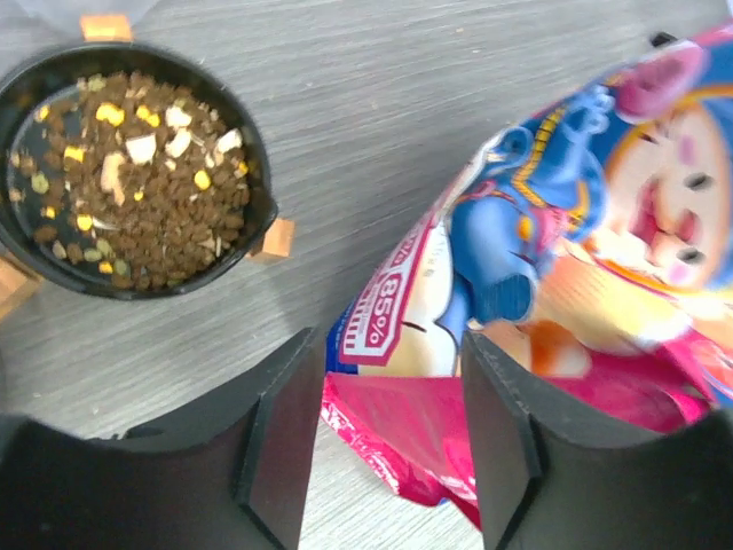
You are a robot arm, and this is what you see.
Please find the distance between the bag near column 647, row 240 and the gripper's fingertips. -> 10.1 centimeters
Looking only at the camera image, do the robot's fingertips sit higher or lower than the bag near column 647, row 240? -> lower
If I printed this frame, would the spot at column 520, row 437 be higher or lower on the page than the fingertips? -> lower
